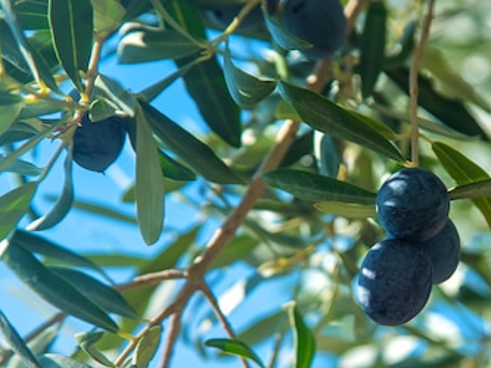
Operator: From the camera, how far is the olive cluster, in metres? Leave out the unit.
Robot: 0.371
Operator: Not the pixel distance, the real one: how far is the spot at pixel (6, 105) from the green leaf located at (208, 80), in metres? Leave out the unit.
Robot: 0.067
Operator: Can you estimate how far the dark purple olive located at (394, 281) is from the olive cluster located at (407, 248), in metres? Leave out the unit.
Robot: 0.008
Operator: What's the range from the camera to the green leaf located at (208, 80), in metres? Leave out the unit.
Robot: 0.420
